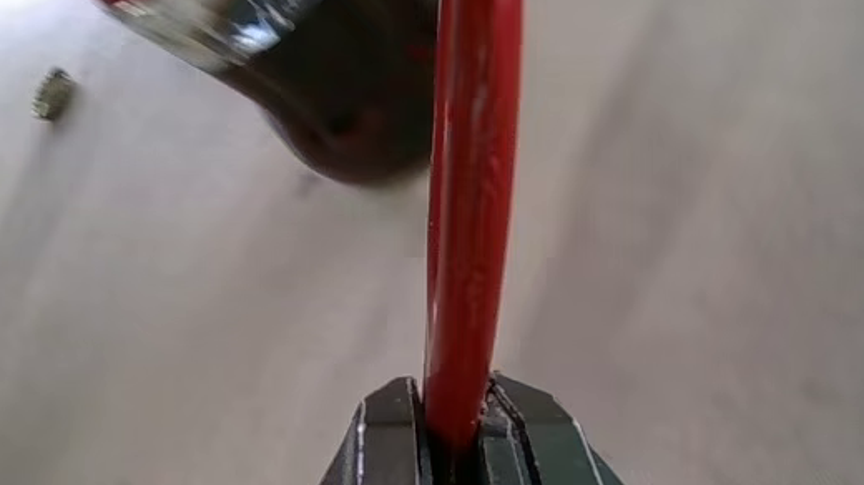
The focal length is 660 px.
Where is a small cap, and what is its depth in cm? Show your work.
Pixel: (55, 93)
Endpoints: (38, 119), (69, 73)
Apparent span = sqrt((69 - 38)^2 + (119 - 73)^2) = 55 px
Real span ≈ 2.9 cm
Depth = focal length * real span / apparent span = 660 * 2.9 / 55 = 34.8 cm
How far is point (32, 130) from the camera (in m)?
0.347
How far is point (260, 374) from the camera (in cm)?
18.1
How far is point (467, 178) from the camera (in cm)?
6.3
